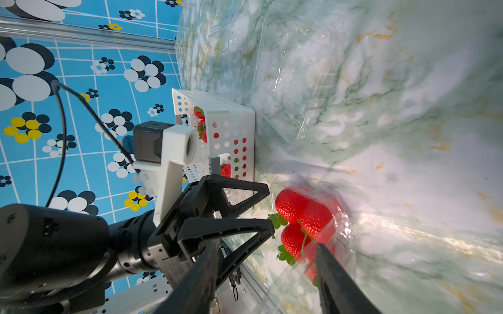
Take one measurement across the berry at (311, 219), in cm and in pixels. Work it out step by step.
True size ≈ 2.9 cm
Edge pixels: (299, 216), (327, 224)
Size in the image = √((327 - 299)² + (224 - 216)²) = 29 px
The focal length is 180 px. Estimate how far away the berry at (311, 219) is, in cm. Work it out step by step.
Distance from the camera = focal length × true size / size in the image = 180 × 2.9 / 29 = 18.0 cm
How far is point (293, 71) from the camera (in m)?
0.201
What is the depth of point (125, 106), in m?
0.691
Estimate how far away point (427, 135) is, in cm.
11.4
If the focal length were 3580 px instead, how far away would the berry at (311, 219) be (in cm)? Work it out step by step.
Distance from the camera = focal length × true size / size in the image = 3580 × 2.9 / 29 = 358.0 cm
